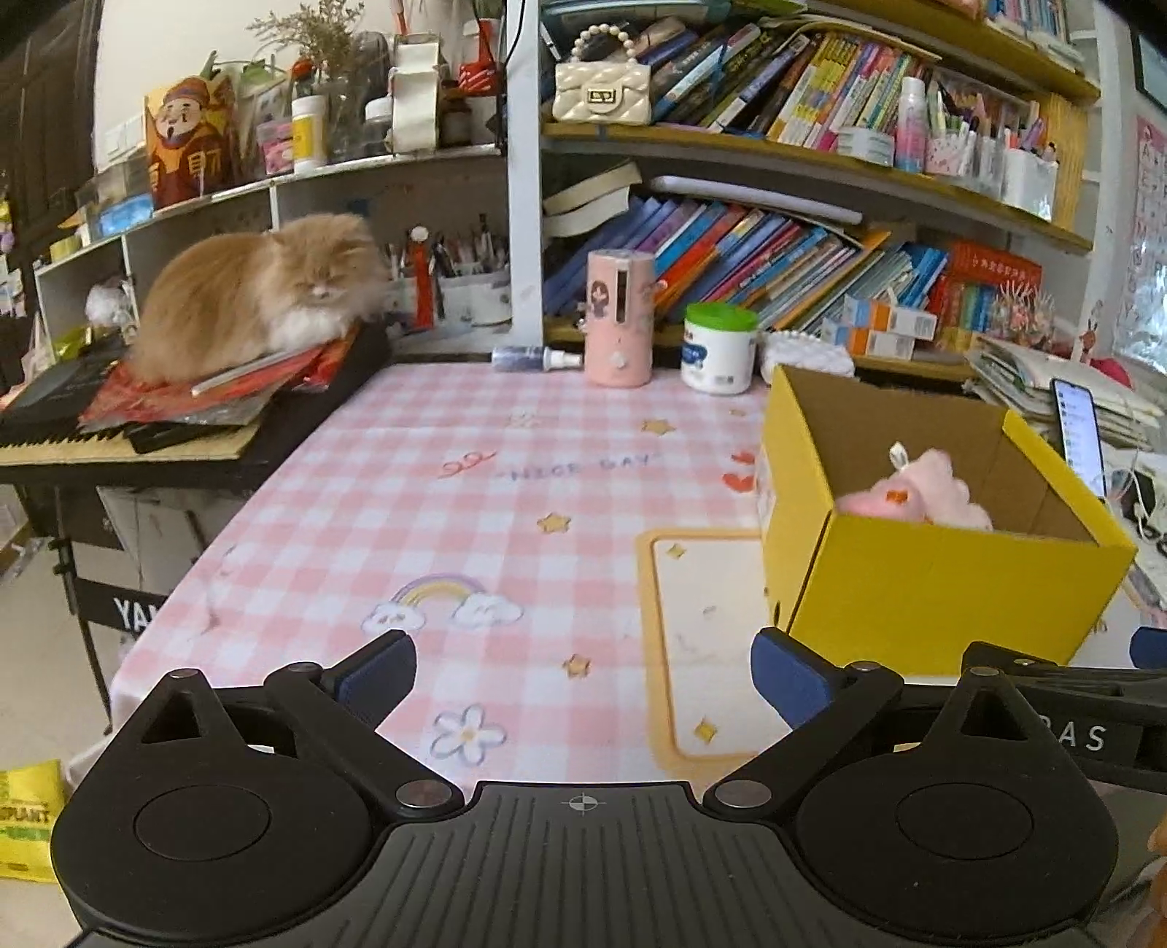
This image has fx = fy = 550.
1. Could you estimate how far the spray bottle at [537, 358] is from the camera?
Approximately 68.2 cm.
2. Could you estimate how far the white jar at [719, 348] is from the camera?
Approximately 60.9 cm.
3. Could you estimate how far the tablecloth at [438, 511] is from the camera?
Approximately 43.5 cm.
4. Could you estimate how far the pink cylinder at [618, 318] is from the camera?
Approximately 60.5 cm.
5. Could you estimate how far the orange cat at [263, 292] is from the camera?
Approximately 56.4 cm.
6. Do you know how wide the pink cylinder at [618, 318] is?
Approximately 8.1 cm.
